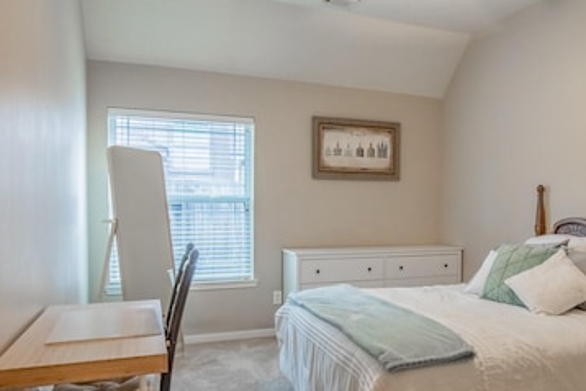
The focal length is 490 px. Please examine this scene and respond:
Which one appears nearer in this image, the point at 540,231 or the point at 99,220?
the point at 540,231

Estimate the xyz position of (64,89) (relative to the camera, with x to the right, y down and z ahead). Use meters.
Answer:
(-1.24, -0.59, 2.94)

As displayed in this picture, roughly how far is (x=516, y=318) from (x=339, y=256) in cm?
197

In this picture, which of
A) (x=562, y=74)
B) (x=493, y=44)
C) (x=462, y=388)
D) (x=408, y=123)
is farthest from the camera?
(x=408, y=123)

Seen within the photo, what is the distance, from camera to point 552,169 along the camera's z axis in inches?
138

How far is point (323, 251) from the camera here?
4246 mm

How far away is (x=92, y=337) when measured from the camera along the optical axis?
1.77 m

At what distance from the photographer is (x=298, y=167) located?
463 centimetres

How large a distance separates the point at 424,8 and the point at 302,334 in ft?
8.85

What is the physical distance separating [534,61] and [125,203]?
10.3ft

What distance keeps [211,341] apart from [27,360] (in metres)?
2.92

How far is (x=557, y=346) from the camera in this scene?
2022 mm

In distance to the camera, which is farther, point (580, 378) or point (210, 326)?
point (210, 326)

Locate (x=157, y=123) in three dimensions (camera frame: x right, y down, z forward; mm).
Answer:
(-1103, -600, 4346)

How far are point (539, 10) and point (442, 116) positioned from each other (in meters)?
1.53

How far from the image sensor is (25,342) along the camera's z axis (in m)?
1.72

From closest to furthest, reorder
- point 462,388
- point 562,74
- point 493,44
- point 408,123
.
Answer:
point 462,388 < point 562,74 < point 493,44 < point 408,123

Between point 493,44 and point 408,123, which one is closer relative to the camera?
point 493,44

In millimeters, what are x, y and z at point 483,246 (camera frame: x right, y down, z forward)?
(1727, 458, 4260)

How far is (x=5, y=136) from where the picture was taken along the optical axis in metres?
1.69

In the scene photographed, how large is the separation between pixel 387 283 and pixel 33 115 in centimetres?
311

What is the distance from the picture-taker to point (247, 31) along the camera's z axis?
4117 millimetres

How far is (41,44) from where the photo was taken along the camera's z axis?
2.29 metres
